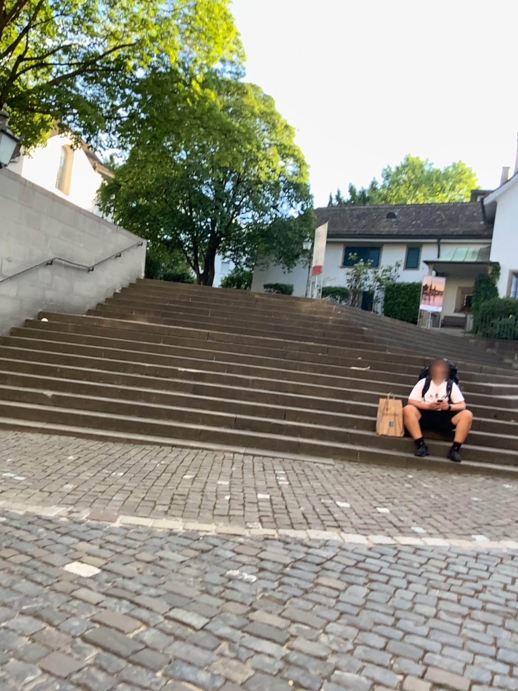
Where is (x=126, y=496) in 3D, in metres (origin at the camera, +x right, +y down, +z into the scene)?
(-0.99, 1.19, 4.29)

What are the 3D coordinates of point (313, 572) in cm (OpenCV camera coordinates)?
(31, 133, 323)

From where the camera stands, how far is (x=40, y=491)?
4.22 meters

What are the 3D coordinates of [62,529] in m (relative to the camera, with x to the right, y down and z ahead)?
(-1.21, 1.18, 3.51)

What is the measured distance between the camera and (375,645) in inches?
96.7

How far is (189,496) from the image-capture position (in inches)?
175

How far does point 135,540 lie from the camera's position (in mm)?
3473

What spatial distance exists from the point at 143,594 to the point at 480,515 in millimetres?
3027

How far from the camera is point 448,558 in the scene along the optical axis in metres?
3.65

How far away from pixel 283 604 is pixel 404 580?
0.85 meters

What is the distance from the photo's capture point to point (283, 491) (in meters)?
4.84

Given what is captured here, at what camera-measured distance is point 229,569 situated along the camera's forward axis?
3.17 meters

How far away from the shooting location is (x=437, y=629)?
2.67 metres

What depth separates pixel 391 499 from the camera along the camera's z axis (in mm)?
4879
